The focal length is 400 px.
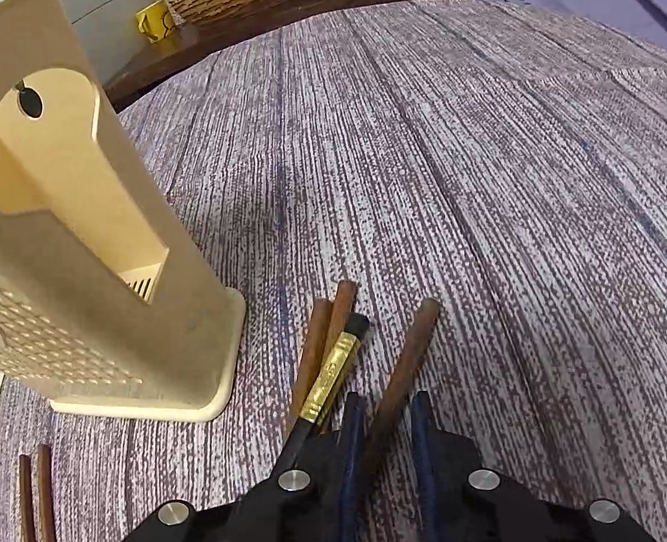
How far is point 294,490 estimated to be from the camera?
7.1cm

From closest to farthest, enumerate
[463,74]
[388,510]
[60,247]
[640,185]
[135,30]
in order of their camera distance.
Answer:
[60,247] < [388,510] < [640,185] < [463,74] < [135,30]

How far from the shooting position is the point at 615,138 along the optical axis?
0.567 ft

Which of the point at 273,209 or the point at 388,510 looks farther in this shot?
the point at 273,209

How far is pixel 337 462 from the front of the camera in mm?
81

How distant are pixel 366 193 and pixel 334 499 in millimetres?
152

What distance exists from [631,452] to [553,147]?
0.16 metres

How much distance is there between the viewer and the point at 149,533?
5.5 cm

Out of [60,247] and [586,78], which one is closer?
[60,247]

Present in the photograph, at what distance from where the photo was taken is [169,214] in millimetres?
135

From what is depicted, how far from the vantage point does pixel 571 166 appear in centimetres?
17.0

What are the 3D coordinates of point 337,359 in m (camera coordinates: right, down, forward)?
(0.001, 0.029, 0.132)

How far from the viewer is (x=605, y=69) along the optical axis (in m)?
0.22

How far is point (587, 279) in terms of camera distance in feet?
0.43

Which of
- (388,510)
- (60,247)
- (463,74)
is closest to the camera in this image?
(60,247)

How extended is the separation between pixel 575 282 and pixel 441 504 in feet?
0.35

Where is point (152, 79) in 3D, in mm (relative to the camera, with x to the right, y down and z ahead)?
(-371, -382, 672)

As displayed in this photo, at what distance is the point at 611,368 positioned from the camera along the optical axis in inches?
4.26

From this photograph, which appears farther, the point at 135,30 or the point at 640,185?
the point at 135,30

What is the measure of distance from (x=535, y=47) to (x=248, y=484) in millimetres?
356

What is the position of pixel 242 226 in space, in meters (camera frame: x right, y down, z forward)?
(-0.050, -0.025, 0.212)

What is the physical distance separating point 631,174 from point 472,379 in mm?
138

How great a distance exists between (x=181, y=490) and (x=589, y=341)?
16.4 cm
